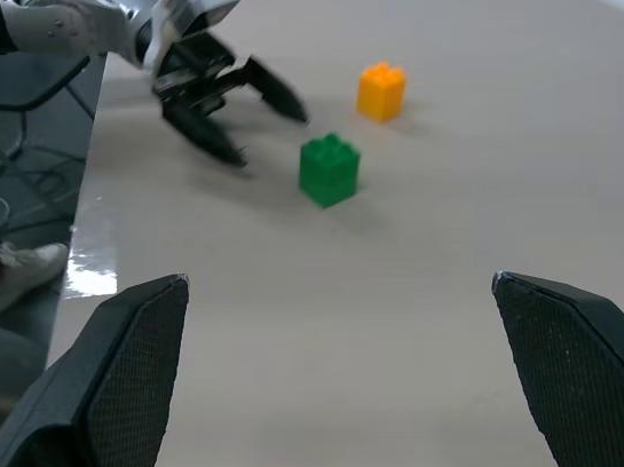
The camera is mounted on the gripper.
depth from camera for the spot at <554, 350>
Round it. 8cm
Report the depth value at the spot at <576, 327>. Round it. 7cm
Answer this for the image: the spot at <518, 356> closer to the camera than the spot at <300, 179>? Yes
